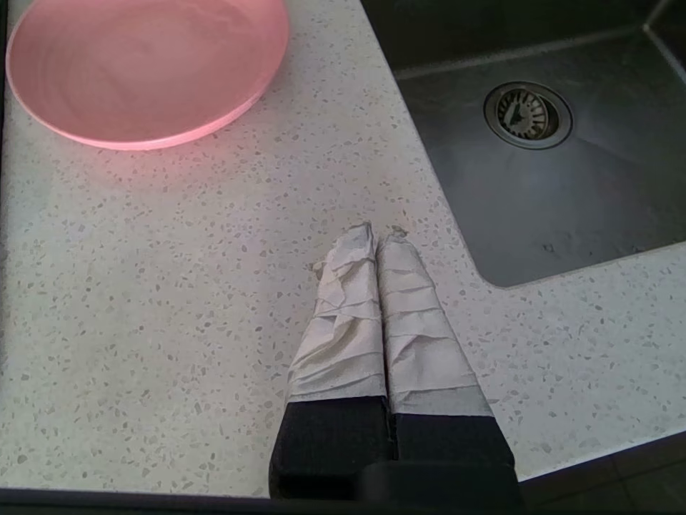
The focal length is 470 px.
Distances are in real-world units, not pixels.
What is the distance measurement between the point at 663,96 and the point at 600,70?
0.089 metres

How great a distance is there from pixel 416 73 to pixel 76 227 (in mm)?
526

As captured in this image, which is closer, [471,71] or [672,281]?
[672,281]

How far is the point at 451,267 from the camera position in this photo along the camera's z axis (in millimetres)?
290

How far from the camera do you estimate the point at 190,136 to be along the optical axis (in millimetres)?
296

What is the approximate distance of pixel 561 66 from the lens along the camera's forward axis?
0.680m

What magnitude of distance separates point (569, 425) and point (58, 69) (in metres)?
0.417

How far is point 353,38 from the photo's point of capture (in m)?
0.379

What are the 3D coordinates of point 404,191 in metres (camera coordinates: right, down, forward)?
(0.041, -0.044, 0.314)

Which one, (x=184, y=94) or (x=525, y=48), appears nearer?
(x=184, y=94)

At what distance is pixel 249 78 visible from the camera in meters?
0.338

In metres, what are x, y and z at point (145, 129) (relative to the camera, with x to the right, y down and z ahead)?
(-0.141, -0.091, 0.326)

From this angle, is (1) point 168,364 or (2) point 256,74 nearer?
(1) point 168,364

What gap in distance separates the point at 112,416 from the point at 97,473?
0.092 ft

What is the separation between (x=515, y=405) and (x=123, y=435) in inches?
8.29

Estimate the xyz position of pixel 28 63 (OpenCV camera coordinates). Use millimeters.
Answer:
(-229, -141, 326)

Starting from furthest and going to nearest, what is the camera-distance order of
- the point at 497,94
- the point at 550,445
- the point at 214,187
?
the point at 497,94 → the point at 214,187 → the point at 550,445

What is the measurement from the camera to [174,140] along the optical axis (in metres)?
0.295

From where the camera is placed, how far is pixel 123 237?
291 mm

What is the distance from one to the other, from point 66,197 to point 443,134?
468mm

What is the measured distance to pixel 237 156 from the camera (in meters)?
0.324

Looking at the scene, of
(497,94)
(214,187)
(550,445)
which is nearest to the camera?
(550,445)

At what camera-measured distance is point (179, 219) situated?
11.76 inches
